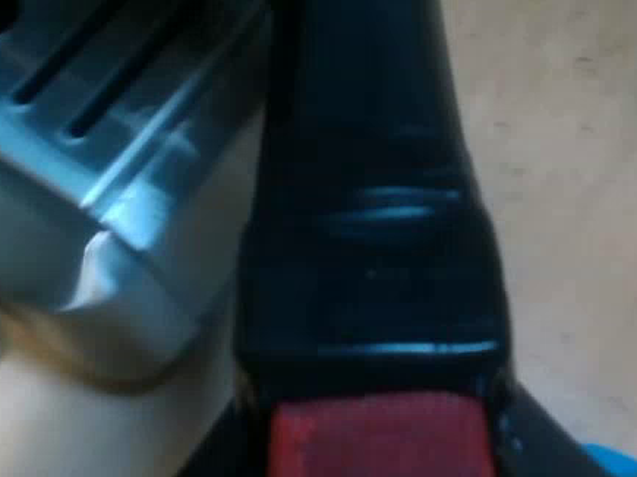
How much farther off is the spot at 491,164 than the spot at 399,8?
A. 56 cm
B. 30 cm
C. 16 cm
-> C
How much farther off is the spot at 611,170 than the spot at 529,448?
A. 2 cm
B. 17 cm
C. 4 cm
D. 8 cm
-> B
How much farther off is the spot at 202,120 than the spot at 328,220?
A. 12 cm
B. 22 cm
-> A
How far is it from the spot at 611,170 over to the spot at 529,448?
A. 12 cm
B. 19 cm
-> B
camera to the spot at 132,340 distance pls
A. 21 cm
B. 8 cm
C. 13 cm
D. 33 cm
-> A
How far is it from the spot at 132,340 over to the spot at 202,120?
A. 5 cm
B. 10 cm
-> A
